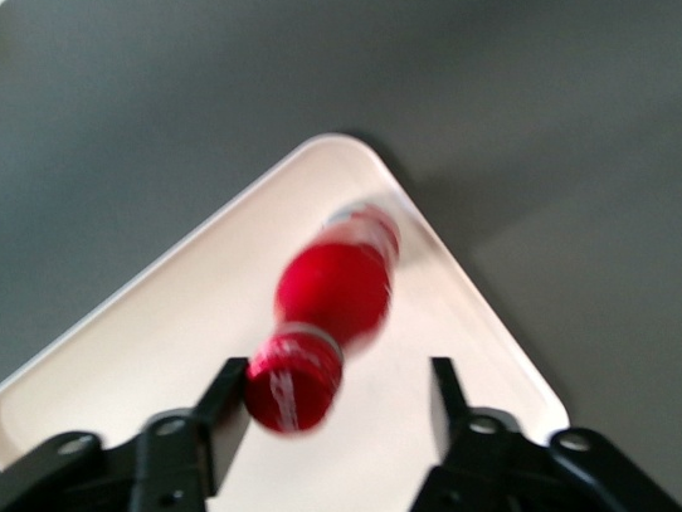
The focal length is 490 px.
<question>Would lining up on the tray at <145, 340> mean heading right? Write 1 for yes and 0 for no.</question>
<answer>0</answer>
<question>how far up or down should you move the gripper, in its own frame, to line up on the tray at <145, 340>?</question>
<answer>0.061 m down</answer>
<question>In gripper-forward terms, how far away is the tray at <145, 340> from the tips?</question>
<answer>0.181 m</answer>
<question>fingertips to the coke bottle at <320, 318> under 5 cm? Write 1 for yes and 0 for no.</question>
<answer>1</answer>
